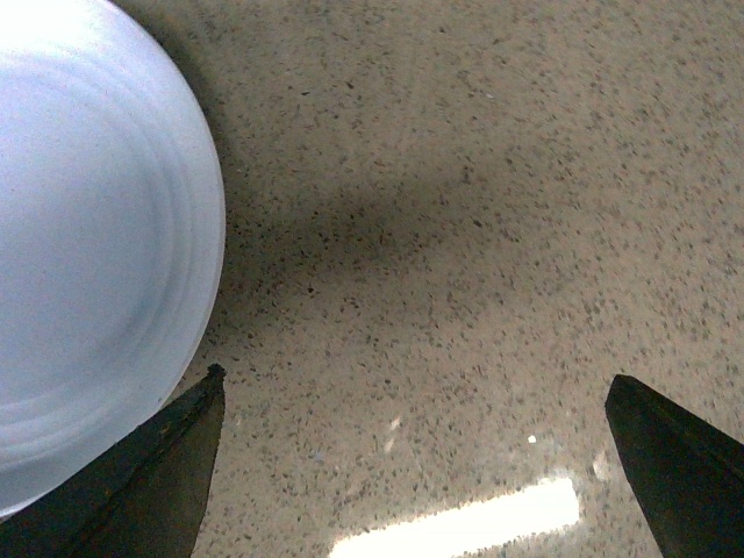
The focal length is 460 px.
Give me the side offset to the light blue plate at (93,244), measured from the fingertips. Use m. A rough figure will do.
Left: 0.13 m.
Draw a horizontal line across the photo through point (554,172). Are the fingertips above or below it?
Below.
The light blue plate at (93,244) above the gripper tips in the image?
Yes.
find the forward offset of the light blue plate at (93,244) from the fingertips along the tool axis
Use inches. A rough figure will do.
4 in.
